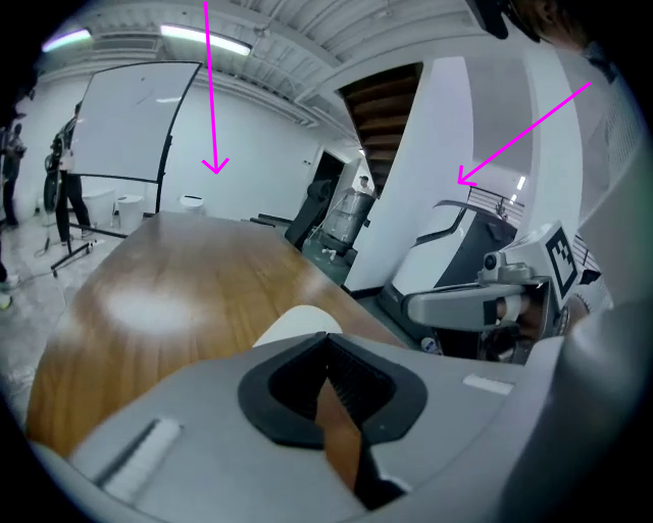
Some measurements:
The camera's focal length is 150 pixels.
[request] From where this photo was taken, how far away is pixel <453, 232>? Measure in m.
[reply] 0.87 m
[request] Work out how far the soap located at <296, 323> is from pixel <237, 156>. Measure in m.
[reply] 3.31 m
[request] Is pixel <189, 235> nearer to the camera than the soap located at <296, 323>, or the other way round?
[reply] the soap located at <296, 323>
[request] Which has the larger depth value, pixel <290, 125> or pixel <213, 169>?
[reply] pixel <290, 125>
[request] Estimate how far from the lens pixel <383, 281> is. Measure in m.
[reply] 1.50 m
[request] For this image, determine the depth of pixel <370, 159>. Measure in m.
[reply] 2.48 m
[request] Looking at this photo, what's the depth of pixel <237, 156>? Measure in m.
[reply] 2.30 m
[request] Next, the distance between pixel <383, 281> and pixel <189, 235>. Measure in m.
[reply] 1.54 m
